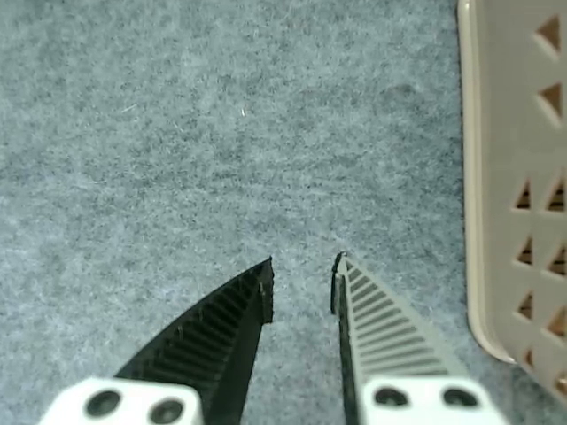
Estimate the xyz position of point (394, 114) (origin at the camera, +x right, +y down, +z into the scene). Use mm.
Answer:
(43, -37, 153)

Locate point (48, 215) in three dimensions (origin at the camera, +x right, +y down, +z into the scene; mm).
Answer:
(-91, 2, 156)

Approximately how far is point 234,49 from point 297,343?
116mm

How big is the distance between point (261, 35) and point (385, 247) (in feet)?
0.309

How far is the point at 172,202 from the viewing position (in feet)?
0.508

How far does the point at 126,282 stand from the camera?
155 mm

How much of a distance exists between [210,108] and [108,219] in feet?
0.191

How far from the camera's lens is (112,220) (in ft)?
0.510

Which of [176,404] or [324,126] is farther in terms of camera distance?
[324,126]

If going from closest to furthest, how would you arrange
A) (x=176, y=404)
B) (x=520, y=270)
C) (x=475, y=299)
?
(x=176, y=404) < (x=520, y=270) < (x=475, y=299)

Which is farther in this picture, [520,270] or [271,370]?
[271,370]

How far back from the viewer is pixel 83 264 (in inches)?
6.14

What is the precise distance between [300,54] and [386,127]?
0.142ft

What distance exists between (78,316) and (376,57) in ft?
0.499

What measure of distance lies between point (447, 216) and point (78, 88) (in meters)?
0.151

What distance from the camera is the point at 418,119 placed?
15.2cm

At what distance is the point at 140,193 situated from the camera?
0.155 metres

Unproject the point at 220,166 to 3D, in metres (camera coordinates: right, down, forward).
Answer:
(-0.024, -0.017, 0.155)

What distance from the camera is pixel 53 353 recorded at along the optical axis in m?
0.156

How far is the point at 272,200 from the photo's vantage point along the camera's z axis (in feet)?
0.504

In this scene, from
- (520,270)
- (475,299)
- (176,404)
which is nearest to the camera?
(176,404)

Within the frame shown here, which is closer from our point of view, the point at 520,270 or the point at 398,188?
the point at 520,270

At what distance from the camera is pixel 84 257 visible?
0.156m
